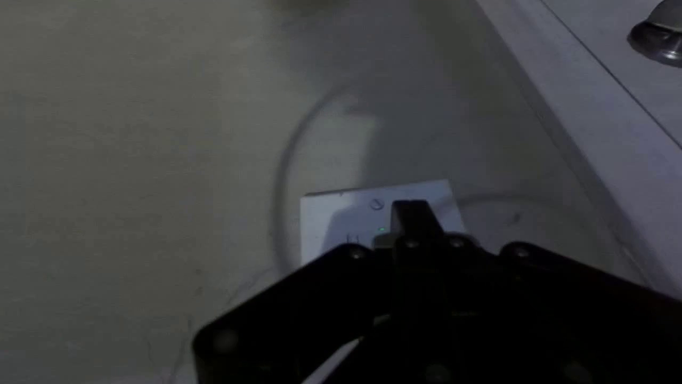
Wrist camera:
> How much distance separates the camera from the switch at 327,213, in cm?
around 20cm
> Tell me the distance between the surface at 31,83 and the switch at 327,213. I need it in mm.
around 292mm
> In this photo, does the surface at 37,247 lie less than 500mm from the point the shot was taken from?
yes
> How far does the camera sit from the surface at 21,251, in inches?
around 8in
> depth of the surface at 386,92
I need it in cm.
around 27cm
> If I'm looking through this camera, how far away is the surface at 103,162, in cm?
around 25cm
